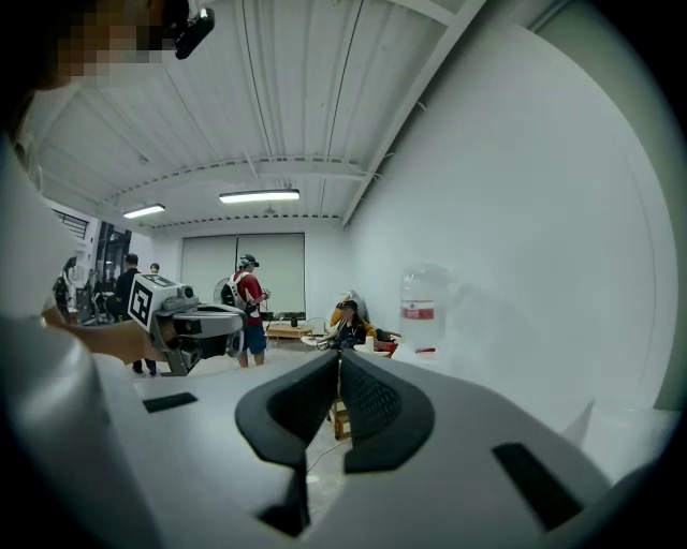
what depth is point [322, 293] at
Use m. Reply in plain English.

Measured from the camera, point [322, 293] is 4.056 m away.

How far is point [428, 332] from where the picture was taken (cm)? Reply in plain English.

Along the camera's viewing axis, point [428, 332] is 80.7 cm out.

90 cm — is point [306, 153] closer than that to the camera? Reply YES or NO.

NO

